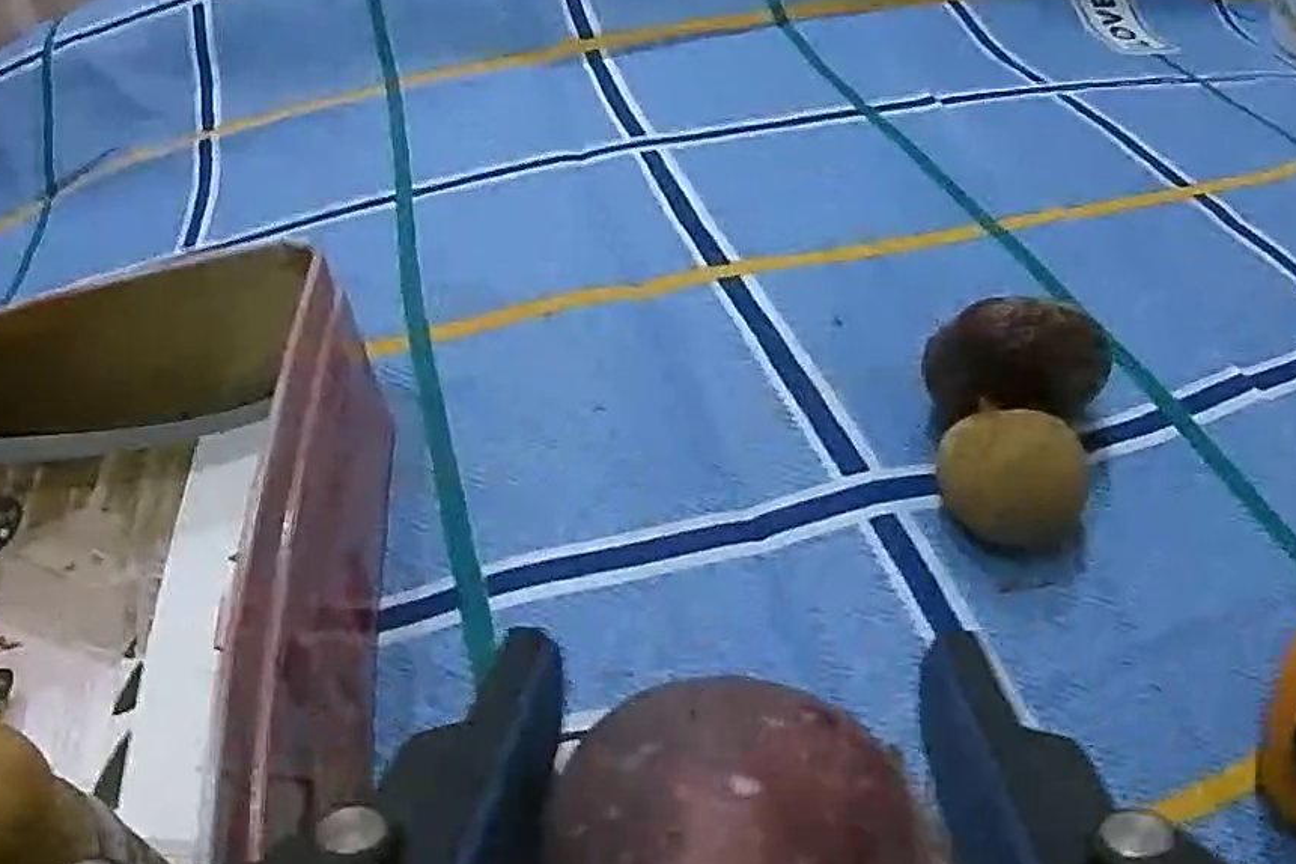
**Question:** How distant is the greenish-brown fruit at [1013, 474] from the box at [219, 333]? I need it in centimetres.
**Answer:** The 3D distance between the box at [219, 333] and the greenish-brown fruit at [1013, 474] comes to 16.9 centimetres.

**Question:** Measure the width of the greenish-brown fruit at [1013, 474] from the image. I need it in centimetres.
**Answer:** Measured across, the greenish-brown fruit at [1013, 474] comes to 2.8 centimetres.

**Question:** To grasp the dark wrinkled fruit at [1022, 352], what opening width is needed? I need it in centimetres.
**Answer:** The physical width of the dark wrinkled fruit at [1022, 352] comes out to 2.1 centimetres.

